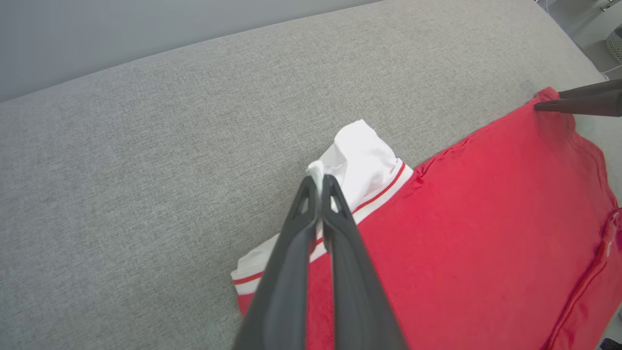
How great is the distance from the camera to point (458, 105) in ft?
0.865

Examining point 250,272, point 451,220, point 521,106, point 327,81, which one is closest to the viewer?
point 250,272

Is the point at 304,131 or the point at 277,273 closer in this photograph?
the point at 277,273

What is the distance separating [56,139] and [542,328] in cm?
44.5

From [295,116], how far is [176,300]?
0.167 meters

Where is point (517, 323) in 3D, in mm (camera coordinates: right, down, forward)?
(182, 139, 197)

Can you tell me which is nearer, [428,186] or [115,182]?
[115,182]

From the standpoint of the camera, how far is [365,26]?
0.963ft

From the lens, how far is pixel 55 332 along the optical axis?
134mm

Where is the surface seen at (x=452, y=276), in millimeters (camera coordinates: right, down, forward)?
(119, 93, 195)

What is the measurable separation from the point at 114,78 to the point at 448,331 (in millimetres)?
356

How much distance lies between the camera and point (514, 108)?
0.285 meters

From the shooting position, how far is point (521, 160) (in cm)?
25.4

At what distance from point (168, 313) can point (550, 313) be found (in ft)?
1.078

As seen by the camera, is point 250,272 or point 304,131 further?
point 304,131

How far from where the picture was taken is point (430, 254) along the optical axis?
19.7 centimetres

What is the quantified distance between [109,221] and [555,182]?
1.412 feet

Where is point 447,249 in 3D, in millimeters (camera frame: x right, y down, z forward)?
(117, 72, 201)

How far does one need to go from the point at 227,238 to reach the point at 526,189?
0.978ft

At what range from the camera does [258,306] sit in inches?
2.16

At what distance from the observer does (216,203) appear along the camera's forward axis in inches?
7.00

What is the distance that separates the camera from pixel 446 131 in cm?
24.5

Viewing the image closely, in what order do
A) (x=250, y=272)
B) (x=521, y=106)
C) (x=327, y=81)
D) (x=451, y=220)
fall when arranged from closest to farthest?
(x=250, y=272)
(x=451, y=220)
(x=327, y=81)
(x=521, y=106)
